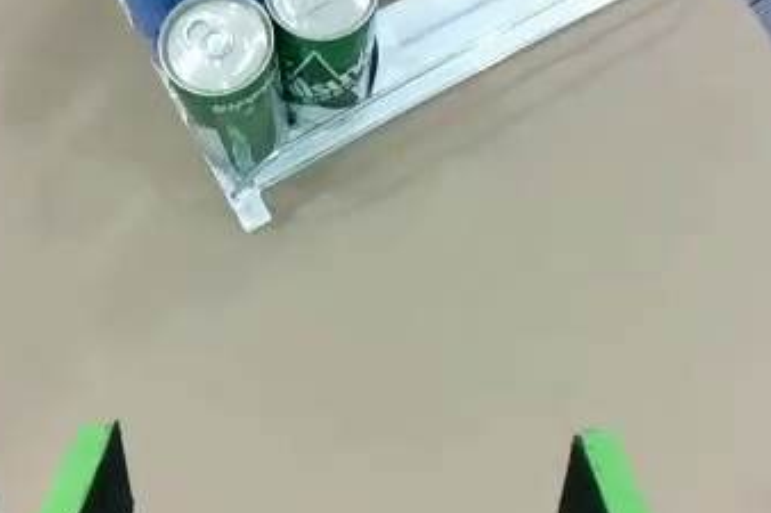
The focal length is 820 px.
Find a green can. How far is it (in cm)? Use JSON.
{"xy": [220, 49], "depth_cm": 35.8}
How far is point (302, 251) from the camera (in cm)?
48.2
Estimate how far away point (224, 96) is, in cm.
36.0
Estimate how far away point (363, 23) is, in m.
0.362
